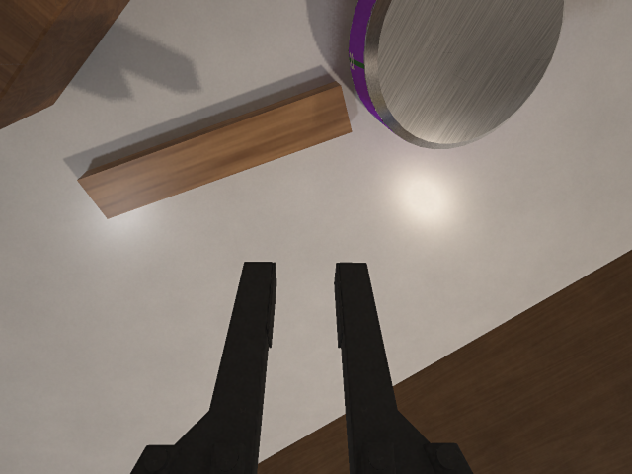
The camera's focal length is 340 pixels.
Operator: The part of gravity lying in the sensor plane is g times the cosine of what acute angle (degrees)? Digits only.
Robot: 56
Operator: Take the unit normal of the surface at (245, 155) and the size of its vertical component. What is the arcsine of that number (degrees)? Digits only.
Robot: 90
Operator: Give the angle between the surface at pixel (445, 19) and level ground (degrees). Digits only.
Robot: 0
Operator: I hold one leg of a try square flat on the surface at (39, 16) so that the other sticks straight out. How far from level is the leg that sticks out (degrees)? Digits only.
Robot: 90
